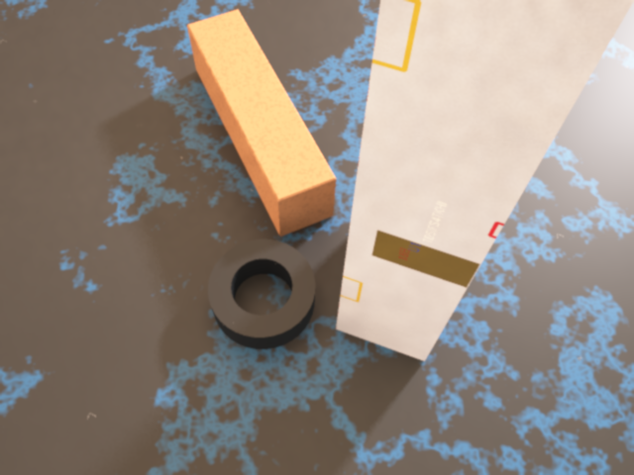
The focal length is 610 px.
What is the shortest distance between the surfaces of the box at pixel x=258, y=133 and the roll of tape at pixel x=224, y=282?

0.012 m

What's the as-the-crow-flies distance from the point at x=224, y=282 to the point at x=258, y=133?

0.085 m

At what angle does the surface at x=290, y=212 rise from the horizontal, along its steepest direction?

90°

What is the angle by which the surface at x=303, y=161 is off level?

0°

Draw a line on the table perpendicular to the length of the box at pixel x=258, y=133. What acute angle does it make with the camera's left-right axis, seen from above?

27°

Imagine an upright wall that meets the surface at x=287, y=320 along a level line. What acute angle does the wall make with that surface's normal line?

0°

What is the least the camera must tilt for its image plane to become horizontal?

29°

